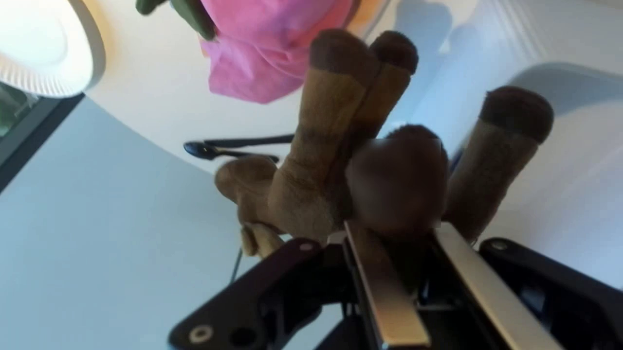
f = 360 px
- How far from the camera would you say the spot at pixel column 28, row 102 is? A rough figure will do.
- The camera is 166 cm from the spot at pixel column 28, row 102.
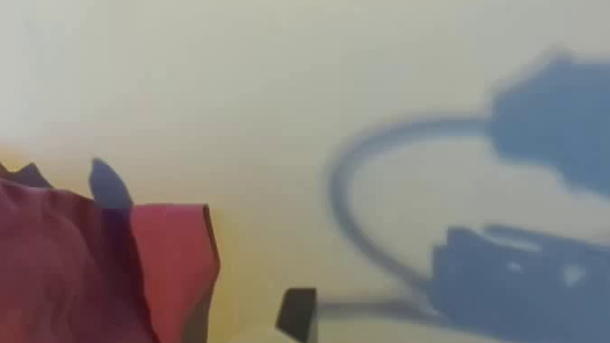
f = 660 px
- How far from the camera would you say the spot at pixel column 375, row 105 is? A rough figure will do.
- The camera is 27 cm from the spot at pixel column 375, row 105.
